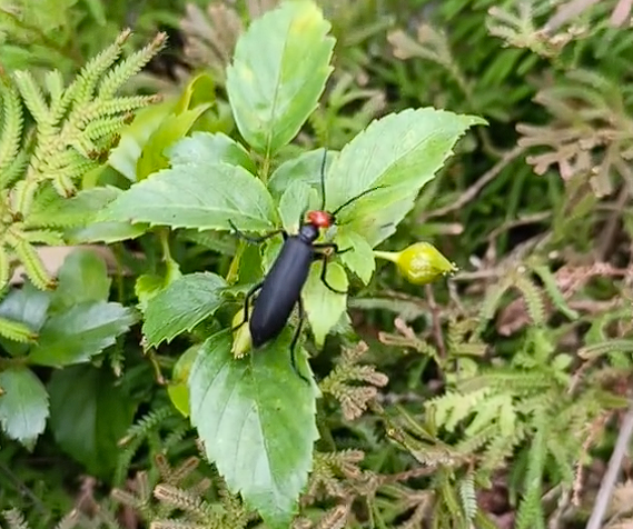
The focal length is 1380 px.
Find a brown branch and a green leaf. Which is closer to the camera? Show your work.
Brown branch: pixel (476, 185), depth ≈ 23.3 cm
Green leaf: pixel (197, 199), depth ≈ 17.7 cm
Depths: 17.7 < 23.3
Closer: green leaf
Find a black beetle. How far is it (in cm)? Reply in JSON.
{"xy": [289, 275], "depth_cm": 17.5}
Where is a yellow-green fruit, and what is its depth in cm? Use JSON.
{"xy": [419, 262], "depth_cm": 18.0}
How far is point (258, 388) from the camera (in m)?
0.18
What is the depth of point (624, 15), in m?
0.21
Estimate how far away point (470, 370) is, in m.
0.22
